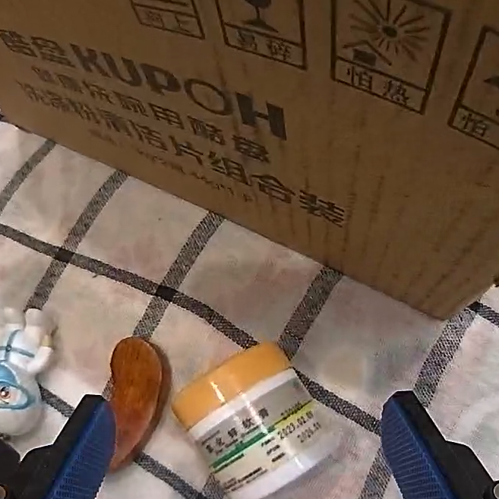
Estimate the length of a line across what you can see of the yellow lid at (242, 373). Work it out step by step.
True span ≈ 3.7 cm
Endpoints: (175, 414), (281, 350)
Span in pixels = √((281 - 175)² + (414 - 350)²) = 124 px
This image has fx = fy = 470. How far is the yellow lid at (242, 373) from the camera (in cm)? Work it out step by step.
Distance from the camera = focal length × true span / span in pixels = 470 × 3.7 / 124 = 14.0 cm
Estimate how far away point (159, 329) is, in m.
0.179
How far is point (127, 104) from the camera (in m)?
0.128
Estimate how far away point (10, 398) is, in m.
0.154
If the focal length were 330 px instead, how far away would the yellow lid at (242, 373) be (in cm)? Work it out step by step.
Distance from the camera = focal length × true span / span in pixels = 330 × 3.7 / 124 = 9.8 cm
